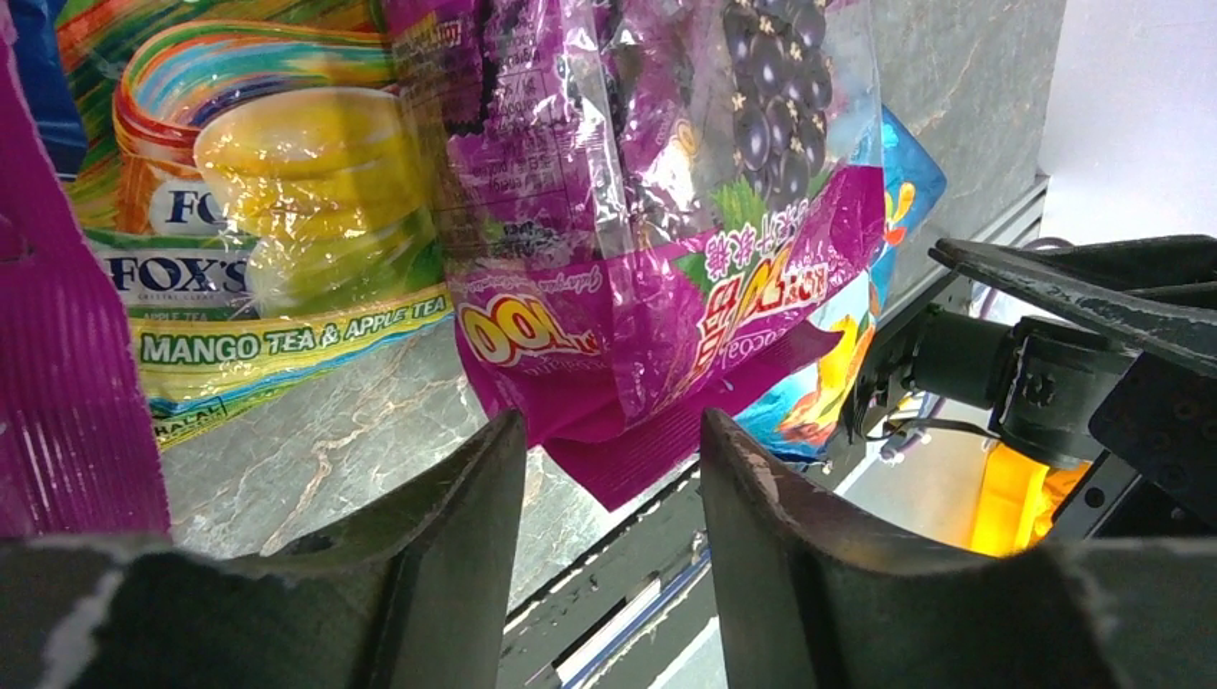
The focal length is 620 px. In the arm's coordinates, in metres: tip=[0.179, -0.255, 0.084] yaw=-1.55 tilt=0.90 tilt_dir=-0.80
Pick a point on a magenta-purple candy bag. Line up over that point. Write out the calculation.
Magenta-purple candy bag: pixel (82, 484)
Where the gripper would land: (610, 424)
Gap right in the image ≈ -0.094 m
Gap up in the image ≈ 0.024 m, after correcting for the viewing angle (in raw pixels, the point is below the landing spot)
Image right, in the arm's axes = (cos(yaw), sin(yaw)) = (cos(-1.55), sin(-1.55)) = (0.021, -1.000)
Image up, in the arm's axes = (-sin(yaw), cos(yaw)) = (1.000, 0.021)
Move = gap right · image right + gap up · image up = -0.094 · (0.021, -1.000) + 0.024 · (1.000, 0.021) = (0.022, 0.095) m
Target = tip + move = (0.179, -0.255) + (0.022, 0.095) = (0.201, -0.160) m
Length of the move = √(0.022² + 0.095²) = 0.098 m
Lined up already (within 0.02 m)? 0.098 ≥ 0.02, so no
